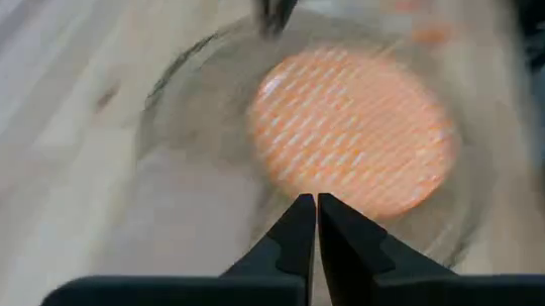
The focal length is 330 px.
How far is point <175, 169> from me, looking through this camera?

32.6 centimeters.

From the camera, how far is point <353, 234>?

7.3 centimeters.

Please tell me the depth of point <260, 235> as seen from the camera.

30.0 centimeters.

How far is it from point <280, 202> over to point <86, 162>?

19.3 centimeters.

